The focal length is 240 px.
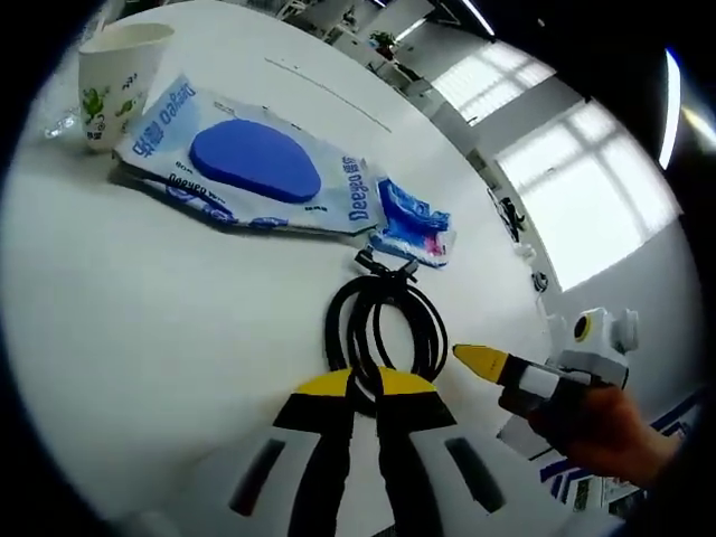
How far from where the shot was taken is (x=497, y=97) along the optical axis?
241.9 cm

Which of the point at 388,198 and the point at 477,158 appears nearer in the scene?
the point at 388,198

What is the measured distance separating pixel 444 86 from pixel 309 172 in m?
4.598

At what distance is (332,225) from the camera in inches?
6.95

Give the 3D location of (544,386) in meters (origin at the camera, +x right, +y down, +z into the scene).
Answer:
(0.138, 0.092, 0.125)

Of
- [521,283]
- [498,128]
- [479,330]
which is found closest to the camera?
[479,330]

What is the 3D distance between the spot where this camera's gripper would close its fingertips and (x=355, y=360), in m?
0.026

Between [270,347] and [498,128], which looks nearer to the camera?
[270,347]

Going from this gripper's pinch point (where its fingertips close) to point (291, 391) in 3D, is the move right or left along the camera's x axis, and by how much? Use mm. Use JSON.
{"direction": "left", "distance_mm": 39}

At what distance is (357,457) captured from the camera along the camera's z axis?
0.384ft

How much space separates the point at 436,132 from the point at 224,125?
3.317 ft

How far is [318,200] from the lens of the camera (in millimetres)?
180

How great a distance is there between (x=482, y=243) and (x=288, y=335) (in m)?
0.529

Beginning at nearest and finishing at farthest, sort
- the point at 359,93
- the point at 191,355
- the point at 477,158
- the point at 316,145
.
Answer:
the point at 191,355, the point at 316,145, the point at 359,93, the point at 477,158

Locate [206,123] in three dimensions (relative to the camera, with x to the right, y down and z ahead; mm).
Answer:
(-122, -110, 126)

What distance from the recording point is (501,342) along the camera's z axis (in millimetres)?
364

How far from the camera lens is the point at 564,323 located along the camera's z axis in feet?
3.550

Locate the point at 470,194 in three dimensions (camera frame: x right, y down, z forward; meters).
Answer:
(0.352, -0.243, 0.713)

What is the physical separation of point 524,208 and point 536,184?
13.59 inches

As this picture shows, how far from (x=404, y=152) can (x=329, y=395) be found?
1.435ft

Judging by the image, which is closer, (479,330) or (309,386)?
(309,386)

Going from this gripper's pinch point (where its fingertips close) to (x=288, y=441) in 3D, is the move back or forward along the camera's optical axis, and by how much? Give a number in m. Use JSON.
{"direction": "back", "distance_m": 0.071}

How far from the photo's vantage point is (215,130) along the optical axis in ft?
0.422

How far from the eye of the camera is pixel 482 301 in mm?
365

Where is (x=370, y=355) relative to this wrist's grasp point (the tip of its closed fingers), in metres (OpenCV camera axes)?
(0.007, 0.014, 0.039)

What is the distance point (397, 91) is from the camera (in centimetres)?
242.1

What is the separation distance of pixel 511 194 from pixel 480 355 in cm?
266.7
